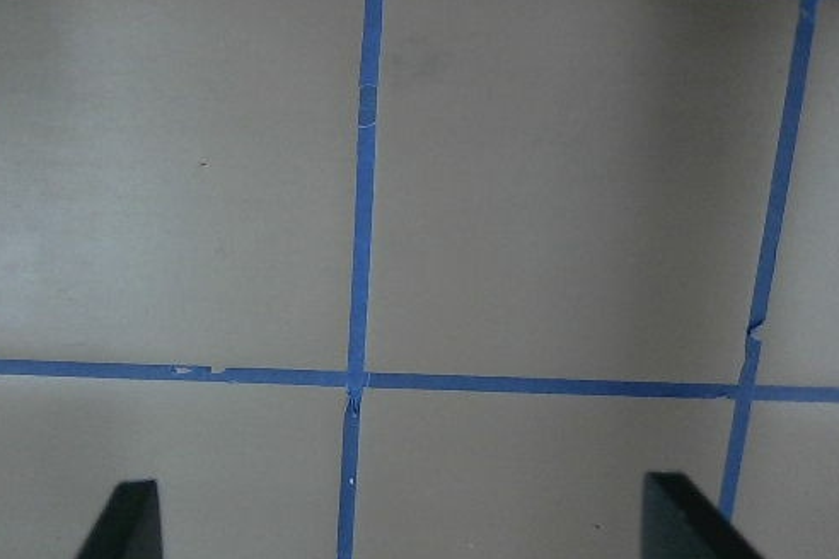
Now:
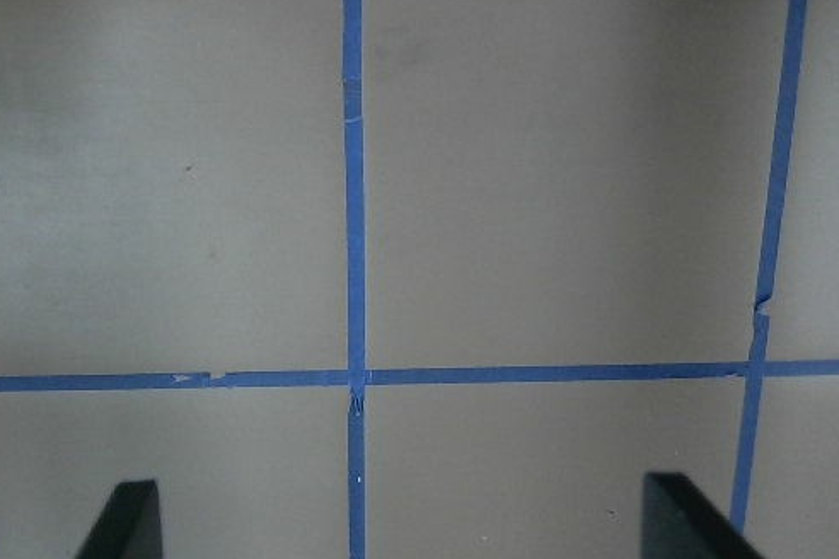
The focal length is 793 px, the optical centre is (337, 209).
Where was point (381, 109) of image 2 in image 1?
[394, 117]
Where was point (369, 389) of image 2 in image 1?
[366, 391]
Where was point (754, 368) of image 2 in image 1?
[744, 391]
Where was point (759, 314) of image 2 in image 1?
[751, 338]
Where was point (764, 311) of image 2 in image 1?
[757, 335]
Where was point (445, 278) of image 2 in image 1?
[448, 286]
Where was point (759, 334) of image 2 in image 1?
[750, 358]
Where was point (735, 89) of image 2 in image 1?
[740, 117]
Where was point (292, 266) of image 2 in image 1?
[298, 266]
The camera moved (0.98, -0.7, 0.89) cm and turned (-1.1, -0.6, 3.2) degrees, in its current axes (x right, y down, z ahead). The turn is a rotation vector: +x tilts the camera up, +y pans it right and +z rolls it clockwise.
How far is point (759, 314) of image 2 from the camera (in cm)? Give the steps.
Match in image 1: (751, 338)
Lens distortion: small
Corrected for the turn = (751, 338) rotated by (1.1, 0.6, -3.2) degrees = (767, 300)
Disparity in y = 300 - 314 = -14 px
Pixels from centre = 300 - 209 = 91 px
Depth = (focal length * move down - pixels from centre * move ahead) / disparity = (793 * (-0.7) - 91 * 0.89) / (-14) = (-555.1 - 80.99) / (-14) = -636.09 / (-14) = 45.4 cm
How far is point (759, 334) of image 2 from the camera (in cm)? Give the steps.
Match in image 1: (750, 358)
Lens distortion: small
Corrected for the turn = (750, 358) rotated by (1.1, 0.6, -3.2) degrees = (767, 320)
Disparity in y = 320 - 334 = -14 px
Pixels from centre = 320 - 209 = 111 px
Depth = (focal length * move down - pixels from centre * move ahead) / disparity = (793 * (-0.7) - 111 * 0.89) / (-14) = (-555.1 - 98.79) / (-14) = -653.89 / (-14) = 46.7 cm
